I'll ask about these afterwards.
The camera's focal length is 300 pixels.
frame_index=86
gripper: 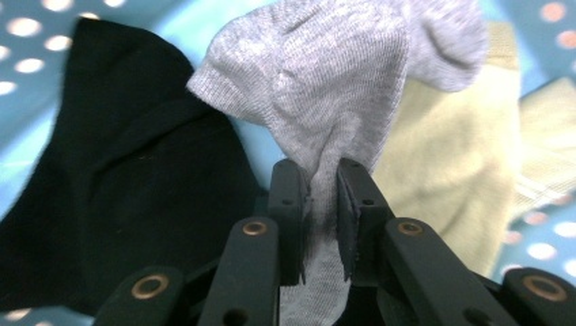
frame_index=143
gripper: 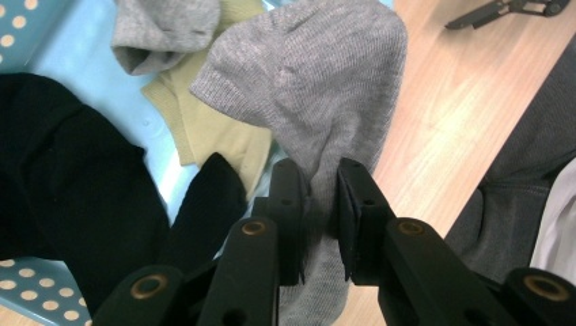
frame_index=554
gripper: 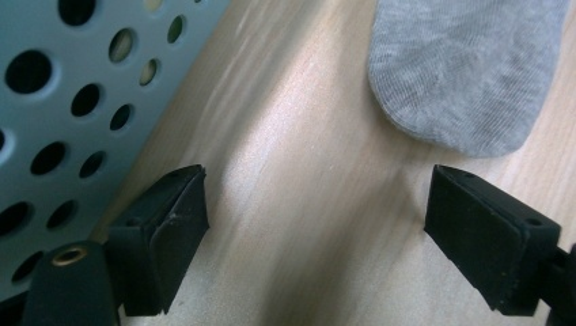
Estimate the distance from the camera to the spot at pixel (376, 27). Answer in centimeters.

11.0

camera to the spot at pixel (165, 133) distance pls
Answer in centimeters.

10.6

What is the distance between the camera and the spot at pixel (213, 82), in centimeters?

10.8

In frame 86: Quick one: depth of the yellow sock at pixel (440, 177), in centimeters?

14.1

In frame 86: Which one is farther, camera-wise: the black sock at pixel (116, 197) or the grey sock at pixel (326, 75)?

black sock

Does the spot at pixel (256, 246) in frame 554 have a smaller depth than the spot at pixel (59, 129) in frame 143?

yes

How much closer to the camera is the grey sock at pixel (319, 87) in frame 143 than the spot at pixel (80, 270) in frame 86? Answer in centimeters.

3.6

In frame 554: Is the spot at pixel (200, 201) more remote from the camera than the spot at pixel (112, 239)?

yes

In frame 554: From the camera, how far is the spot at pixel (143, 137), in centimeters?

10.2

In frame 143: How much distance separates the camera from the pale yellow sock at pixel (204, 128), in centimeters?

22.8

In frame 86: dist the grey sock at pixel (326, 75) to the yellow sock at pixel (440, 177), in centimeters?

8.7

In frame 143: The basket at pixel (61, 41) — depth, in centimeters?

21.9

